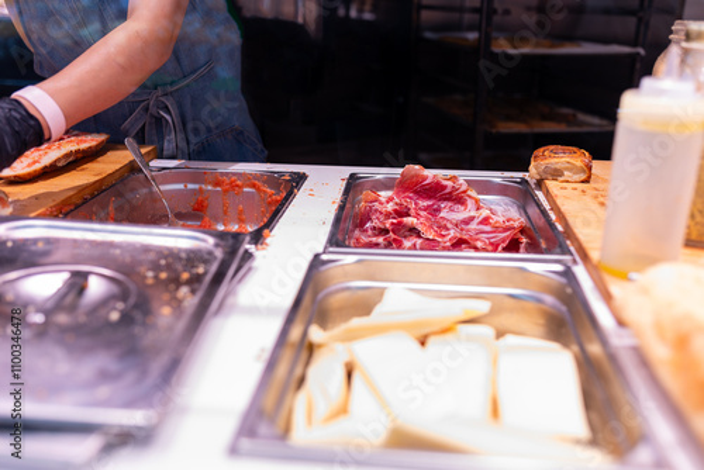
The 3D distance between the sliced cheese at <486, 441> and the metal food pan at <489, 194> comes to 468 mm.
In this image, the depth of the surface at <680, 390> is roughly 597 mm.
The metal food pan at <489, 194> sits 1012 mm from the camera.
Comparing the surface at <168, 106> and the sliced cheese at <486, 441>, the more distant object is the surface at <168, 106>.
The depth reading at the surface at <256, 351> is 667 mm.
